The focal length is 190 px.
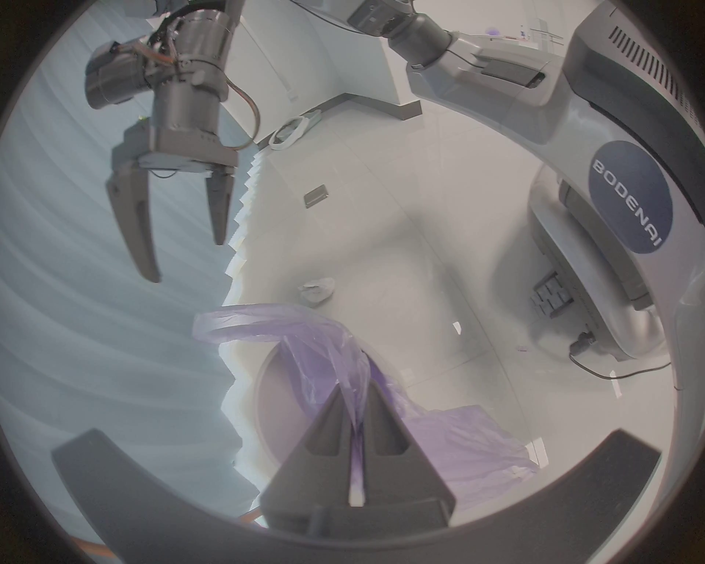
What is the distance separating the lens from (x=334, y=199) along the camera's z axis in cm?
75.3

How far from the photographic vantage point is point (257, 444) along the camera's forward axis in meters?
0.454

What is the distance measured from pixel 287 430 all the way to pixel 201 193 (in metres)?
1.007

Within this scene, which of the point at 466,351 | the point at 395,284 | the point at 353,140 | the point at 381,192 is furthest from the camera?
the point at 353,140

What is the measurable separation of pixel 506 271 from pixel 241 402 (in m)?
0.898

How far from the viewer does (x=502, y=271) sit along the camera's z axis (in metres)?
0.400

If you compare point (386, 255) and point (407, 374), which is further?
point (386, 255)

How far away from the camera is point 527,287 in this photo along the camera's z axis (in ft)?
1.183

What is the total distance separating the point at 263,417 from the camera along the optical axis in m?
0.245

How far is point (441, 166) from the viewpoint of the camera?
612mm

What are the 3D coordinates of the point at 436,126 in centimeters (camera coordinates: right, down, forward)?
(42.6, -78.6, 73.9)

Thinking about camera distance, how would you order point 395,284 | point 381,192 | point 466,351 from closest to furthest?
point 466,351 < point 395,284 < point 381,192

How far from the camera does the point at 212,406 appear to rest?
0.446m

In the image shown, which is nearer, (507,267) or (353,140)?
(507,267)

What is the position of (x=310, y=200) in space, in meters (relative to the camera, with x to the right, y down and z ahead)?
(-0.190, -0.374, 0.810)

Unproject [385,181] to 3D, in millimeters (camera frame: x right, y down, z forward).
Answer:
(128, -391, 678)

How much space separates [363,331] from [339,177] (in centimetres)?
68.7

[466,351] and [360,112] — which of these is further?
[360,112]

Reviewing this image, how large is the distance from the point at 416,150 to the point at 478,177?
0.306 m

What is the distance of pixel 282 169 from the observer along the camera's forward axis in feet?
3.534

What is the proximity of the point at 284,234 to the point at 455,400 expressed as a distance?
816 millimetres

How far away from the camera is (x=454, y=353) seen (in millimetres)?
377

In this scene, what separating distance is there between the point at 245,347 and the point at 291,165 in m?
1.076
